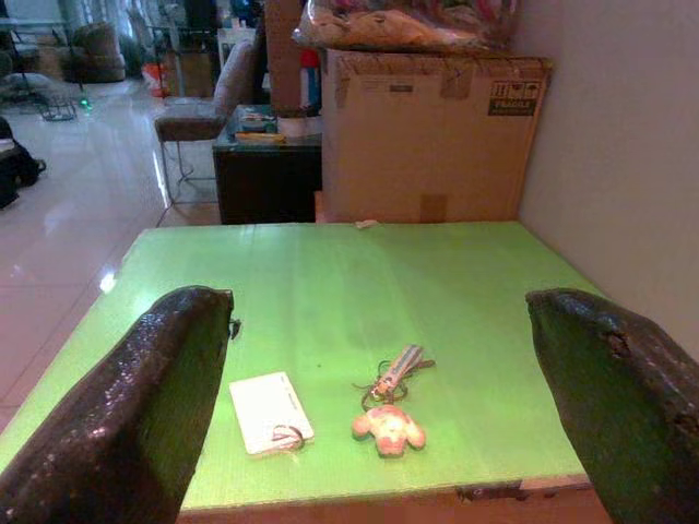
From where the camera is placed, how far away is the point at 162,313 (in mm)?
75

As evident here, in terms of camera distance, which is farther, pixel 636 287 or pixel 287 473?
pixel 636 287

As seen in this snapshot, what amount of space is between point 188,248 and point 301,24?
0.500m

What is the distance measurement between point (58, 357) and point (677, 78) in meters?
0.687

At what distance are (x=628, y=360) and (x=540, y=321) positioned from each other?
0.029 m

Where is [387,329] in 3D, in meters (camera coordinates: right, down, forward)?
(0.040, 0.075, 0.478)

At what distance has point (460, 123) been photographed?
0.671 metres

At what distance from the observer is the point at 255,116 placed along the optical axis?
1.269 meters

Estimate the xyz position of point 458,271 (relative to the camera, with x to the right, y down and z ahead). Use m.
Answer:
(0.147, 0.015, 0.602)

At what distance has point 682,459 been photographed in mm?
60

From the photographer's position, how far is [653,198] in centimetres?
48.6

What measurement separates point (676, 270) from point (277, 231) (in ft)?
1.670

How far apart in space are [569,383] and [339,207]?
2.143 feet

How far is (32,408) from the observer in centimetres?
37.0

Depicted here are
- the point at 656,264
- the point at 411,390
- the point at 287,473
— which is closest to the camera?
the point at 287,473

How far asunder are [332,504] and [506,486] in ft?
0.429

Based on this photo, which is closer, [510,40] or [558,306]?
[558,306]

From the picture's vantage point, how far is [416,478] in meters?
0.322

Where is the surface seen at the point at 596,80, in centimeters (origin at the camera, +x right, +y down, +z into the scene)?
(32.0, -23.4, 56.9)

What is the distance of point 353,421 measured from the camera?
0.349 m

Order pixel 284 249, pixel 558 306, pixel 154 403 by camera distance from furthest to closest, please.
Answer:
pixel 284 249 → pixel 558 306 → pixel 154 403

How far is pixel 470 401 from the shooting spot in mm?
390

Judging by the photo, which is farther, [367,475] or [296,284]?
[296,284]
